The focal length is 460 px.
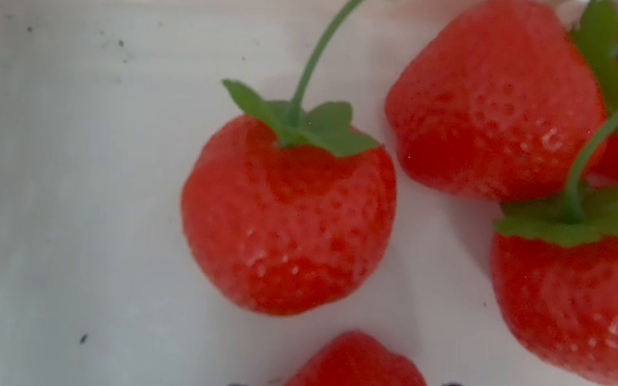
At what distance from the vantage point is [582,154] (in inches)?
3.01

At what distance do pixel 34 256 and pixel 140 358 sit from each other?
0.108 ft

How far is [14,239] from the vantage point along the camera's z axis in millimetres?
112

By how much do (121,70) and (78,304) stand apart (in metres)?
0.05

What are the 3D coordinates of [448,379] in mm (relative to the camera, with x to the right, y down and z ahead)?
(35, 42, 115)

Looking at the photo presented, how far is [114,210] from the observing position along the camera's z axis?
112 millimetres

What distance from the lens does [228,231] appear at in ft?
0.26

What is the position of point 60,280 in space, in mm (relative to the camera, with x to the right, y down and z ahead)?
(-56, 18, 113)

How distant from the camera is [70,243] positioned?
0.368ft

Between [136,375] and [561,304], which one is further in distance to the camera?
[136,375]

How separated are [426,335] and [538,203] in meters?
0.04

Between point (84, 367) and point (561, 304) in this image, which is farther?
point (84, 367)

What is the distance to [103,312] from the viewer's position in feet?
0.37

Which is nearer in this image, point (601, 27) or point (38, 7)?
point (601, 27)

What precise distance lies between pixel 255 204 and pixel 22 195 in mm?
66

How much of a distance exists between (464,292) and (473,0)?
0.07 meters

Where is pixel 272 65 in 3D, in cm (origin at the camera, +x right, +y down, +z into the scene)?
(-0.9, -3.0, 11.1)

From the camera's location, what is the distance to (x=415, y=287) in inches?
4.49

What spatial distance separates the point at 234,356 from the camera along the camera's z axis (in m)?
0.11

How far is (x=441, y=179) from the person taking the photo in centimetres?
9.6

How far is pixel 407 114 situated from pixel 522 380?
7.0 centimetres
